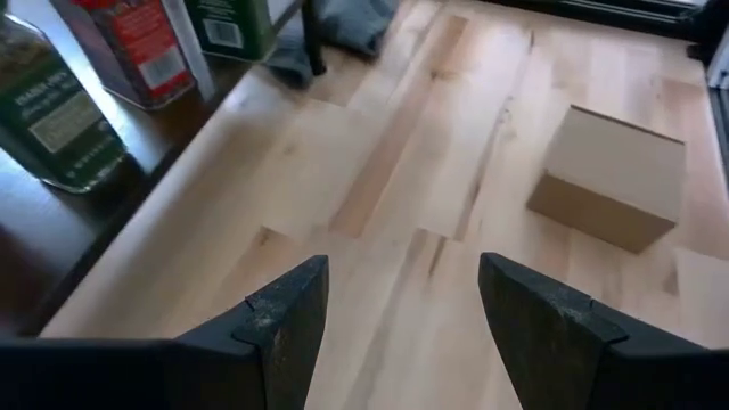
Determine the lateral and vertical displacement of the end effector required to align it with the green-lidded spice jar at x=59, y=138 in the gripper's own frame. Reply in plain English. Go 17.4 cm to the left and 2.4 cm up.
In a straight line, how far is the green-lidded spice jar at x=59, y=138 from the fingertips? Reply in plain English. The green-lidded spice jar at x=59, y=138 is 20.1 cm away.
